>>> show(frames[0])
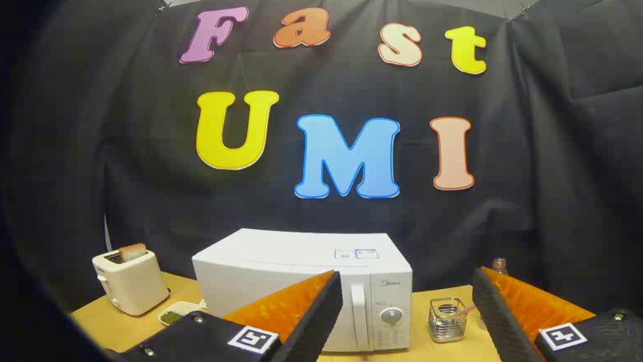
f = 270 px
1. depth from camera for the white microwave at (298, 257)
Somewhere near 47.8 cm.
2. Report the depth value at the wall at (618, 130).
The camera is 35.8 cm from the wall at (618, 130).
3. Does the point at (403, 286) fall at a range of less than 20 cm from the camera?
No.
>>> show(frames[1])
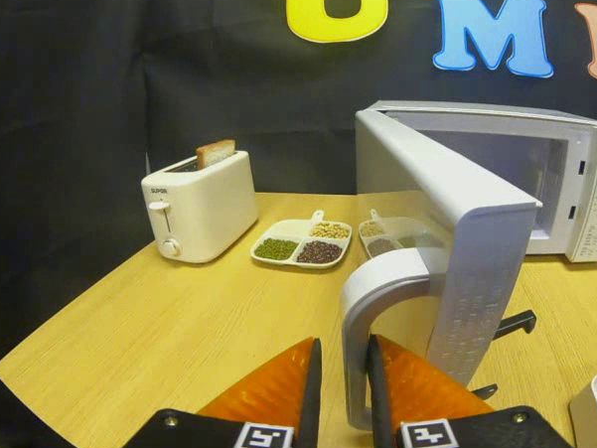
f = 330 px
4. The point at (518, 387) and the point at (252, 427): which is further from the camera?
The point at (518, 387), it's more distant.
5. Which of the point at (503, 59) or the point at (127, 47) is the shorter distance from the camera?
The point at (503, 59) is the nearer one.
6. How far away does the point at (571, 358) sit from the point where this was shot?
Estimated at 21.8 cm.
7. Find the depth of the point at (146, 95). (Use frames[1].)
It's about 86.1 cm away.
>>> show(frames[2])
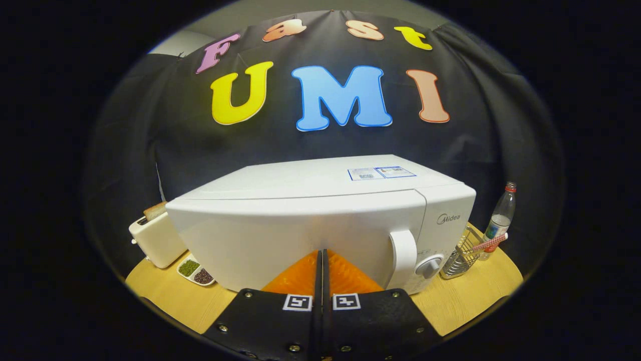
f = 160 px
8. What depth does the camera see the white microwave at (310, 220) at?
12.5 cm, roughly.
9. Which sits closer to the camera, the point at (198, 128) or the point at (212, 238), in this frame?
The point at (212, 238) sits closer.
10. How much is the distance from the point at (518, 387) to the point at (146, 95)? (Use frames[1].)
I get 112.8 cm.
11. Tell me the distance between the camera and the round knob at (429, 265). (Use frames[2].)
I'd say 14.0 cm.
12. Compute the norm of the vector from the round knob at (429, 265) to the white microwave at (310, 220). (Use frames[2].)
That's roughly 15.3 cm.
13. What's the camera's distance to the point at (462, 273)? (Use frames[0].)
Roughly 78.2 cm from the viewpoint.
